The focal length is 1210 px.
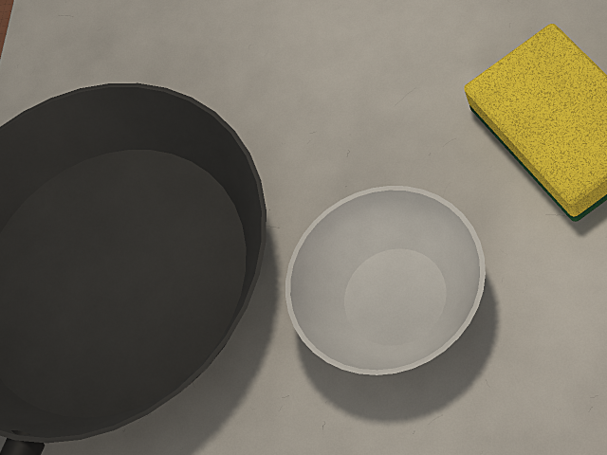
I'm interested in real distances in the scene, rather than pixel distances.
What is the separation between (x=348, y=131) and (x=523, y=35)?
127mm

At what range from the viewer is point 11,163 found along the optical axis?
2.676 ft

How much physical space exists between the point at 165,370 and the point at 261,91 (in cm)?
20.1

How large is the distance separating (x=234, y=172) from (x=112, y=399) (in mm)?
158

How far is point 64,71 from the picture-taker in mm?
872

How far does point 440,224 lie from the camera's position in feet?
2.334

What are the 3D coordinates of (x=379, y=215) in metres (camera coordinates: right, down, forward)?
(0.046, -0.007, 0.727)

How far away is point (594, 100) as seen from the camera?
27.91 inches

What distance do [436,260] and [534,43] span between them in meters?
0.147

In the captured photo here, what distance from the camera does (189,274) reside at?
76.5cm

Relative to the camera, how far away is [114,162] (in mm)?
819

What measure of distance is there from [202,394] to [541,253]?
218mm

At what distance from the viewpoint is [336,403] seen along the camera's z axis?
0.703 m

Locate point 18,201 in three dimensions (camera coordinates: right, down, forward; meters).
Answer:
(-0.192, -0.018, 0.825)

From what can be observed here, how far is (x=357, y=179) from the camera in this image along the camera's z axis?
0.764 m

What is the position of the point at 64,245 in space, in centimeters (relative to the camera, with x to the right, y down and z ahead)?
(-15.7, 1.2, 80.2)

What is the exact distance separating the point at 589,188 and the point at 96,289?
31.6cm

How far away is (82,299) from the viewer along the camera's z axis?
2.559 feet
